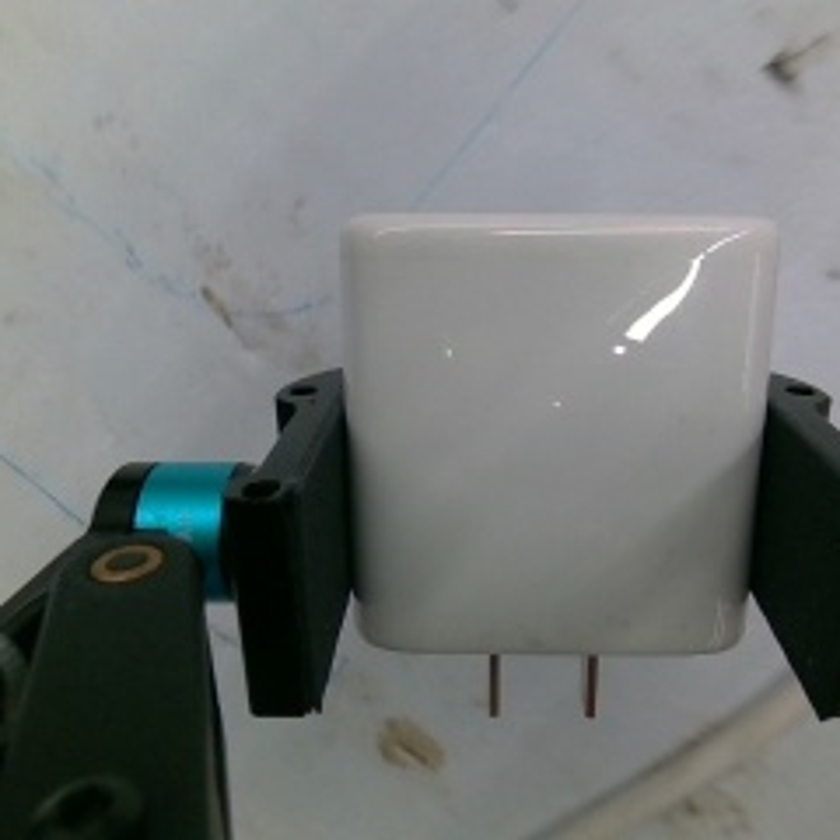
**Wider than 8.5cm? I mean the white square plug adapter at x=561, y=334.**
No.

